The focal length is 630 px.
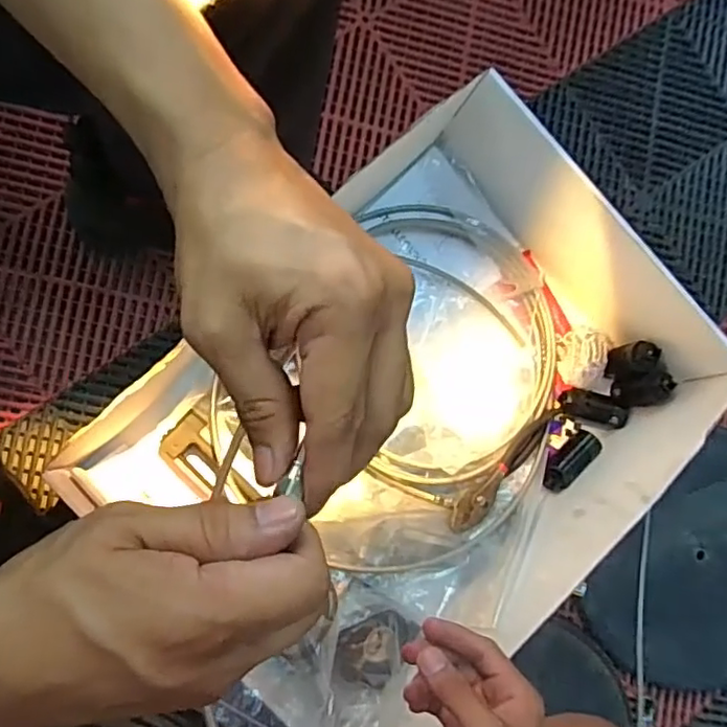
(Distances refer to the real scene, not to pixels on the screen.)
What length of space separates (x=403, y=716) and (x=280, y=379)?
0.56 m

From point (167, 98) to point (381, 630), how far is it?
61.3 centimetres

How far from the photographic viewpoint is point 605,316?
33.52 inches

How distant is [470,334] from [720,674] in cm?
56.6

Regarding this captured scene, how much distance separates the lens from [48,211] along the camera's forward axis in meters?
0.73

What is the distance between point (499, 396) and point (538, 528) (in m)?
0.17

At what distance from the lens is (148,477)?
2.228ft

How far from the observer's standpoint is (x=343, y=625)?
0.68 m

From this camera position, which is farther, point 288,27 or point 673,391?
point 673,391

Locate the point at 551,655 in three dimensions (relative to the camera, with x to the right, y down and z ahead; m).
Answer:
(0.227, 0.363, 0.770)

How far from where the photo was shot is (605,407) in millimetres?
829

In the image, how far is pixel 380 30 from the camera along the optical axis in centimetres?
88.0

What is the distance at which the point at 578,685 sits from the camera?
30.39 inches

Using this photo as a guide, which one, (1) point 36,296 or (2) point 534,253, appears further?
(2) point 534,253

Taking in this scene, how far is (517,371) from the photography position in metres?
0.84

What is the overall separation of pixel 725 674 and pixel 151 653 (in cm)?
93.0

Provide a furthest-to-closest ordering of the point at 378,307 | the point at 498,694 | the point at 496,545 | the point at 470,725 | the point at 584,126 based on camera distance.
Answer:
the point at 584,126 > the point at 496,545 > the point at 498,694 > the point at 470,725 > the point at 378,307

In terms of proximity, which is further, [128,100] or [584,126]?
[584,126]

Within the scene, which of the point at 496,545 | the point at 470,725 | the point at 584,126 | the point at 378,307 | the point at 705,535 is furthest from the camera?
the point at 584,126

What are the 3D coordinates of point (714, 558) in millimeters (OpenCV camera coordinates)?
(451, 259, 850)

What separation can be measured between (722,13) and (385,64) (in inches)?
20.13

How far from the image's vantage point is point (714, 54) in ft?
3.29

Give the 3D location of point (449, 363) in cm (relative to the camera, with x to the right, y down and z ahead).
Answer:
(10.3, 0.6, 81.4)
